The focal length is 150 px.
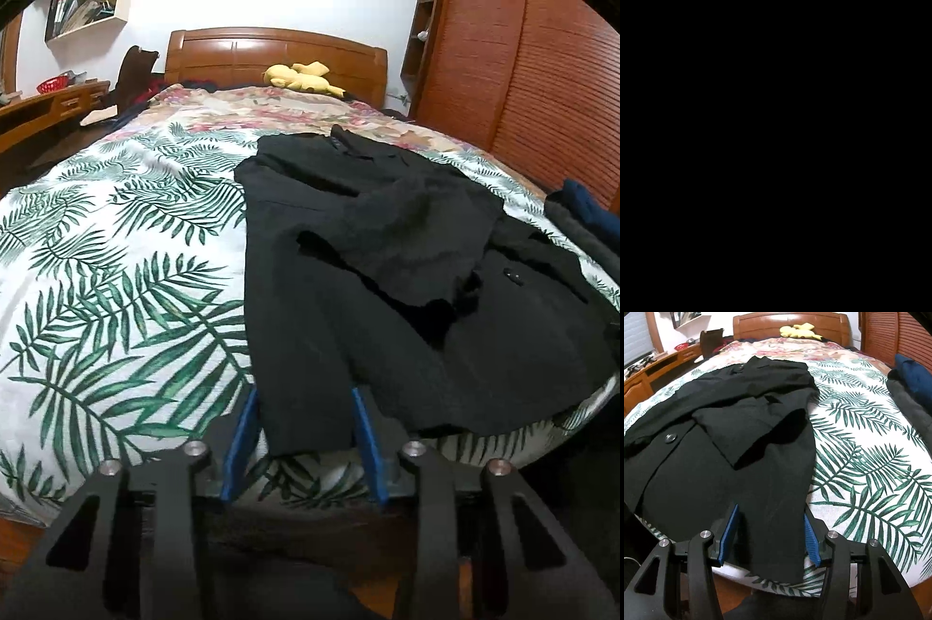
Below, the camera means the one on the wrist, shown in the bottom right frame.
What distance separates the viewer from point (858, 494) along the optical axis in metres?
0.128

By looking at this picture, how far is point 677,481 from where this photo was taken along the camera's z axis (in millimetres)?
144

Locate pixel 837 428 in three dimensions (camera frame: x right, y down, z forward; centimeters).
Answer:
(9.1, -5.7, 20.4)

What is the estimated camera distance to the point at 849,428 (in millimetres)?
203

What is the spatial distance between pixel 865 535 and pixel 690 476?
192mm

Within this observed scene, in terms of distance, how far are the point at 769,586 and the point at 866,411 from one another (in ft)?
1.015

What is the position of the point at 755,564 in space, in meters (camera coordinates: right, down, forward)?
(-0.018, 0.083, 0.101)

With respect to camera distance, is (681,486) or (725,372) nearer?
(681,486)

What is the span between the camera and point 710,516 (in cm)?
12.2

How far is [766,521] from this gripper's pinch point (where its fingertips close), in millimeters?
13

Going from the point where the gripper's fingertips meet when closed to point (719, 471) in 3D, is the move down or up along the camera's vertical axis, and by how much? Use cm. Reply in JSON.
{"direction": "up", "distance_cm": 3.4}

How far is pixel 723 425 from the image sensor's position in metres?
0.179

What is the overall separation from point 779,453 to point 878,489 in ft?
0.380

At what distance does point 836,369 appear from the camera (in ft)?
1.387

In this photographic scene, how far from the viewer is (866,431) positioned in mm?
196

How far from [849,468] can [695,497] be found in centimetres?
17.0

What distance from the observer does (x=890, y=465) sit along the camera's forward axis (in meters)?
0.148

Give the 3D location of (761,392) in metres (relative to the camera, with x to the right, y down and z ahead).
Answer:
(-0.030, -0.146, 0.261)

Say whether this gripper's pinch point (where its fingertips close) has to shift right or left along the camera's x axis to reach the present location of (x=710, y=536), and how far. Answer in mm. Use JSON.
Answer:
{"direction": "left", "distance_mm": 29}

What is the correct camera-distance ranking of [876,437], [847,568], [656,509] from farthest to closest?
[876,437], [656,509], [847,568]

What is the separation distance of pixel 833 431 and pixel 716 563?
0.673 ft

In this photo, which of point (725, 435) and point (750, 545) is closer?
point (750, 545)

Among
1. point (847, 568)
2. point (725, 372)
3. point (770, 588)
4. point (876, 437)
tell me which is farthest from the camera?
point (725, 372)

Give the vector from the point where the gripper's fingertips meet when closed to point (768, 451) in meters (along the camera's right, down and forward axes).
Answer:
(-0.002, -0.055, 0.028)

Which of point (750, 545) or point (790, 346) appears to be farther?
point (790, 346)

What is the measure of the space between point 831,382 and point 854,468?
310 mm

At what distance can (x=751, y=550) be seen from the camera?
0.107 meters
